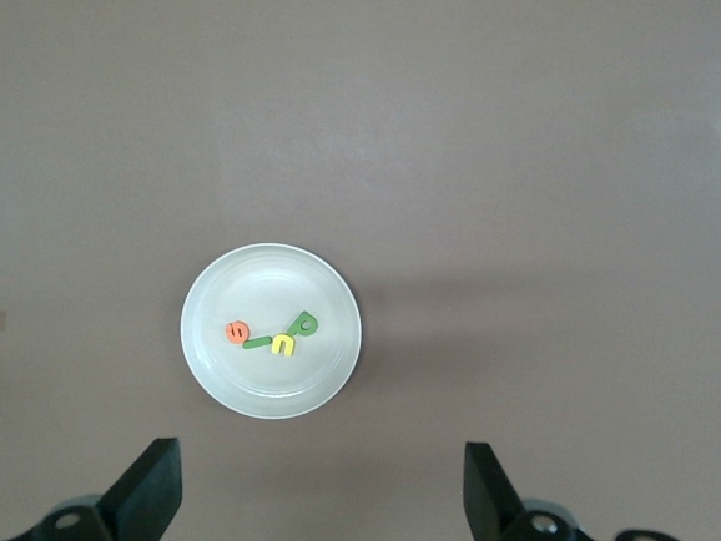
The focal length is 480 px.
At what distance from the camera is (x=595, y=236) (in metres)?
0.54

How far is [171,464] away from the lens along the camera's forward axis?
14.1cm

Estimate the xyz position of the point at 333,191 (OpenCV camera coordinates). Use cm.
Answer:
(-2.9, -8.7, 53.2)

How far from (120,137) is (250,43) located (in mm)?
175

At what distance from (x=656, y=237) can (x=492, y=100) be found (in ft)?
0.79

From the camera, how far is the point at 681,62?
1.683 ft

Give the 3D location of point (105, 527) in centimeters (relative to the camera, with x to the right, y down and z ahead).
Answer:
(-5.8, 5.8, 10.8)

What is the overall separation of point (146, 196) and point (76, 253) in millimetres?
106

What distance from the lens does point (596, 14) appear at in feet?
1.66

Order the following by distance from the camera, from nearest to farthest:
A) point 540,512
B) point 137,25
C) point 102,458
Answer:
1. point 540,512
2. point 137,25
3. point 102,458

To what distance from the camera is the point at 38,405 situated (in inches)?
22.25

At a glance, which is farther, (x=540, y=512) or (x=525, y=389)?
(x=525, y=389)

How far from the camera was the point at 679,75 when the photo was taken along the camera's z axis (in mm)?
514

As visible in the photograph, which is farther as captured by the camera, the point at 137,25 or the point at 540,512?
the point at 137,25

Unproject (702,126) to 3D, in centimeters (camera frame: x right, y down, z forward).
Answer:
(37.1, -15.6, 52.1)

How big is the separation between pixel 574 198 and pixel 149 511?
1.706 ft

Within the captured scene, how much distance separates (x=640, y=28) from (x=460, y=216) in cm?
27.1

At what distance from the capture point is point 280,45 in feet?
1.68

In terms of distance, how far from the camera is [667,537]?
9.7 centimetres

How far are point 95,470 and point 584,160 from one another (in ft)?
2.21

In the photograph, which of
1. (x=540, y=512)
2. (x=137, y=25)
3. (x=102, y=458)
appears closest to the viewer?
(x=540, y=512)

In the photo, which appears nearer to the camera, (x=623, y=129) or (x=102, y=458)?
(x=623, y=129)

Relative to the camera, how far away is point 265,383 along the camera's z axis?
1.826 feet
